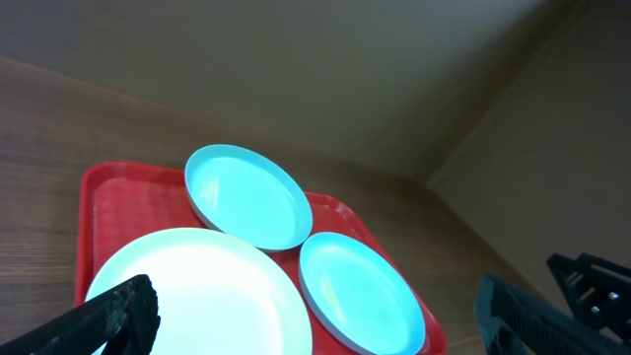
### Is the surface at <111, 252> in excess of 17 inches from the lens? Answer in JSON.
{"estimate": false}

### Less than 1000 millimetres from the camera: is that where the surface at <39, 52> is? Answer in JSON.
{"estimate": true}

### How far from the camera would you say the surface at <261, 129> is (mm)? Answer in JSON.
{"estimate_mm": 693}

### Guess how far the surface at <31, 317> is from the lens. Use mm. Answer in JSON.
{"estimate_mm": 215}

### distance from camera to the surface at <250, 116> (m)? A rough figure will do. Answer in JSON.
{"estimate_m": 0.66}

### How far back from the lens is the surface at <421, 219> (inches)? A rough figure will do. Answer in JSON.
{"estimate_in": 31}

